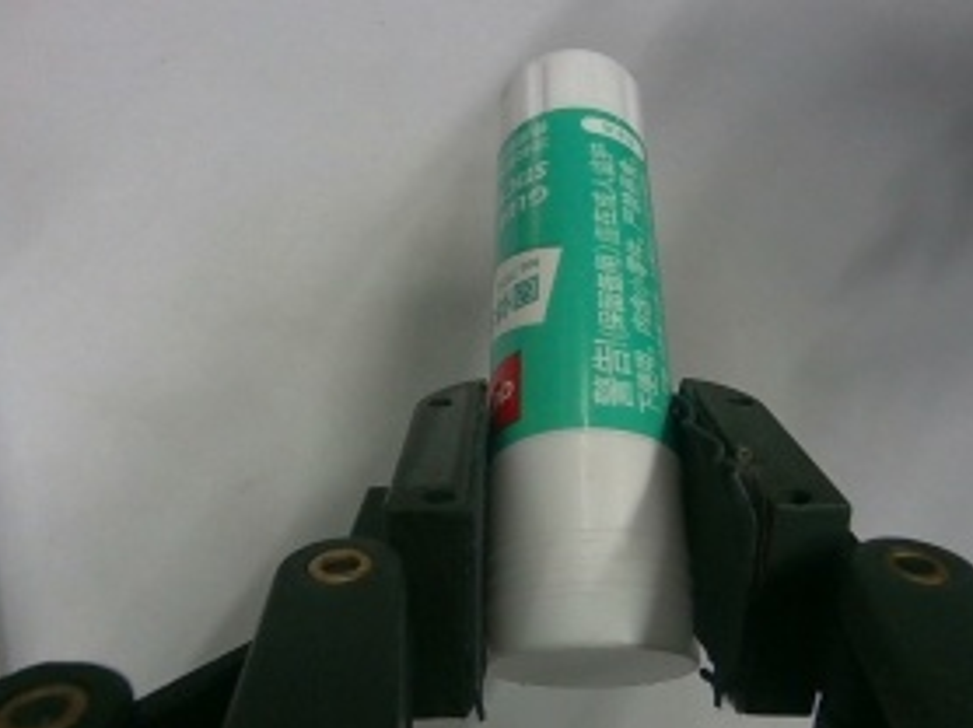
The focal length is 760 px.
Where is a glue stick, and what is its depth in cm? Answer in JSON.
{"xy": [589, 589], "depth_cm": 7.4}
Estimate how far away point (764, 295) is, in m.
0.182
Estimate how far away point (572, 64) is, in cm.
10.7
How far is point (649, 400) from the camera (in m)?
0.084
